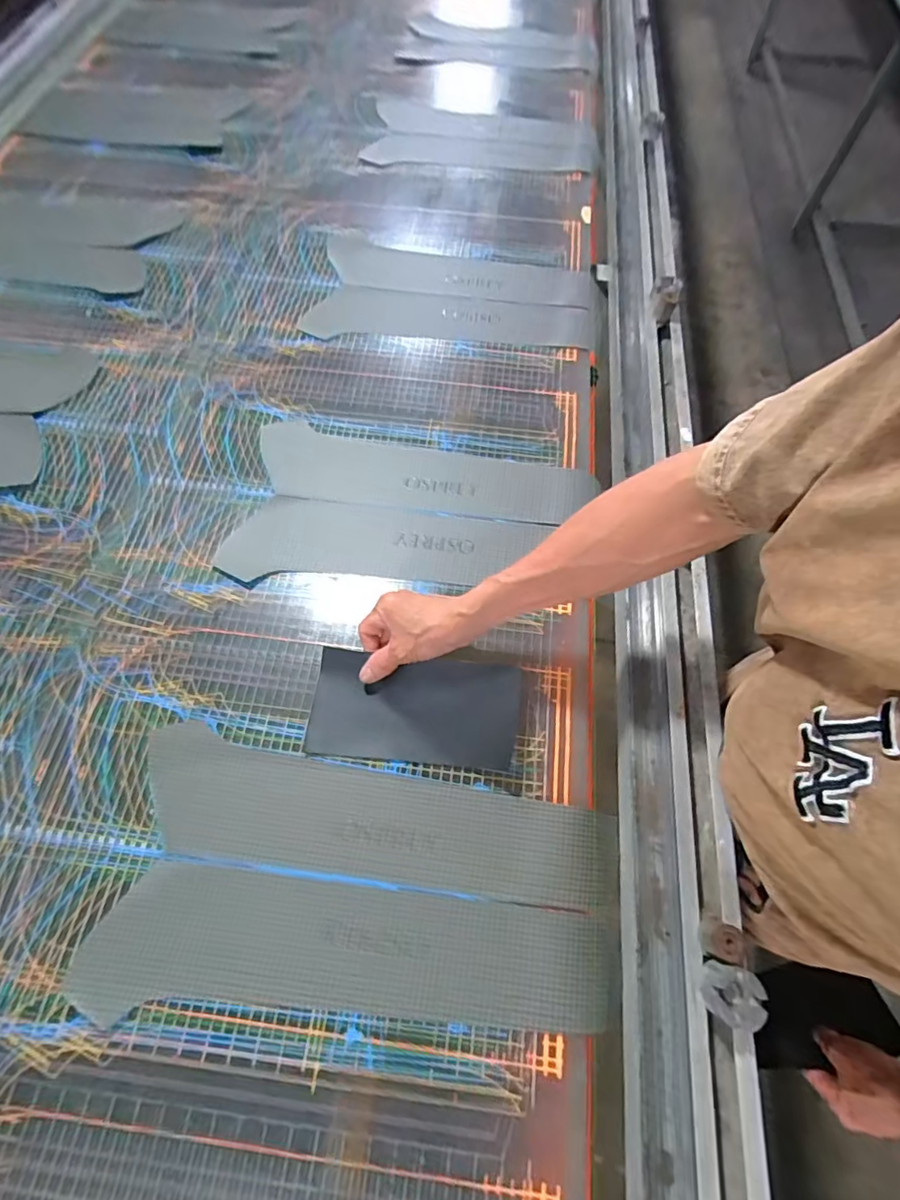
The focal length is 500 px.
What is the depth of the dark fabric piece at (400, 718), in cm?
48.7
